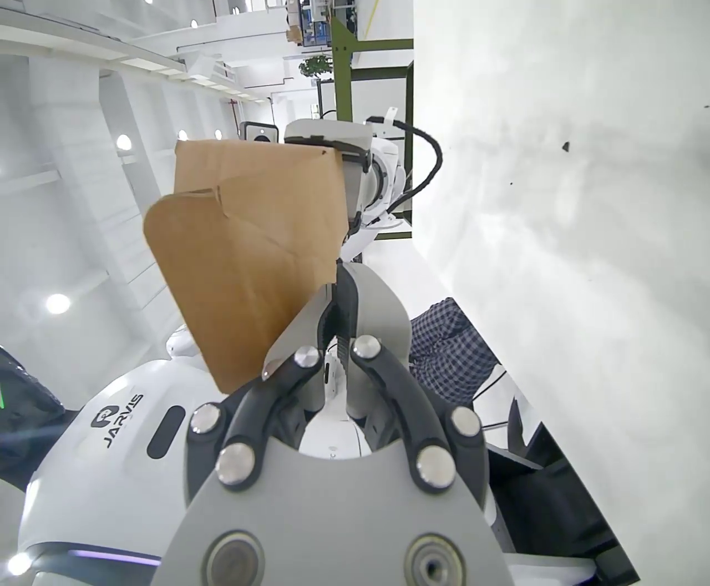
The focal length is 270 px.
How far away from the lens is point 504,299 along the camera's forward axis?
1.074 ft

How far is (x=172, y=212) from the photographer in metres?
0.083

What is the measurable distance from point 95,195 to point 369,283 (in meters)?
4.891

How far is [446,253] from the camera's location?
50.0 centimetres

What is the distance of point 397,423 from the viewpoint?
67 millimetres

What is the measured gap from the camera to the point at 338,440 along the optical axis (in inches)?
15.30

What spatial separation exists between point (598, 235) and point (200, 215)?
0.262m

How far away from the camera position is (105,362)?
11.181 feet

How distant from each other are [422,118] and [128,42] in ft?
17.765

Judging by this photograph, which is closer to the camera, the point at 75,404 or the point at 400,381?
the point at 400,381

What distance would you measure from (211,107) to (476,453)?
285.01 inches

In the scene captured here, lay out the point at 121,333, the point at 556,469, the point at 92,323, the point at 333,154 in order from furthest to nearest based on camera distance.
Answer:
the point at 121,333, the point at 92,323, the point at 556,469, the point at 333,154

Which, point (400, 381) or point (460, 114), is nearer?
point (400, 381)

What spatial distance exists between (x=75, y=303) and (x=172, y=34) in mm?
4302

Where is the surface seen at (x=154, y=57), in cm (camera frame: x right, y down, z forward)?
(-287.4, -322.5, 363.2)

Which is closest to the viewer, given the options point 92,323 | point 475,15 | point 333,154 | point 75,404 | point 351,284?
point 351,284

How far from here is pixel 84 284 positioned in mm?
3287

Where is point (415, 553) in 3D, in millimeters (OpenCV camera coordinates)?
(12, 50, 43)

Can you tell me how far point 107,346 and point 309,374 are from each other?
190.78 inches

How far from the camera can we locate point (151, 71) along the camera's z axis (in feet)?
13.141

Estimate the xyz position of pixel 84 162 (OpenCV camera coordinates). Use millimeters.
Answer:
(-3537, -1516, 3281)

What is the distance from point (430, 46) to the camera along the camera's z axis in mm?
448

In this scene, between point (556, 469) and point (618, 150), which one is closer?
point (618, 150)
